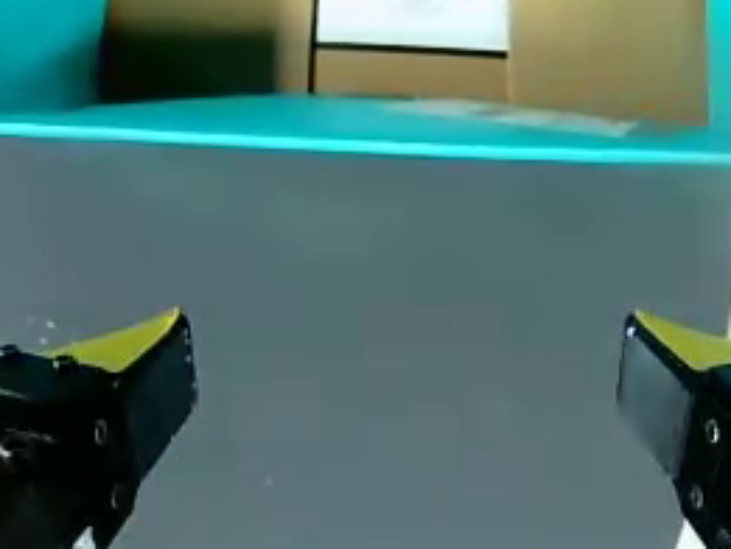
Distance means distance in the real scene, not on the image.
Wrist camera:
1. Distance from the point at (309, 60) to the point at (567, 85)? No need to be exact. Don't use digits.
one hundred fifty-five millimetres
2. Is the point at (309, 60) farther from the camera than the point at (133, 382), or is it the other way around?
the point at (309, 60)
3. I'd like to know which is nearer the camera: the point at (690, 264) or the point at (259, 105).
the point at (259, 105)
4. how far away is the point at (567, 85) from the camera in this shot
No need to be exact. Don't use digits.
three hundred twenty-four millimetres
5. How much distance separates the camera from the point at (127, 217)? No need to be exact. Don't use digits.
three hundred sixty-five millimetres
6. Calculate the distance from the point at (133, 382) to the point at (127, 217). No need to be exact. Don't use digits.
two hundred ninety-eight millimetres
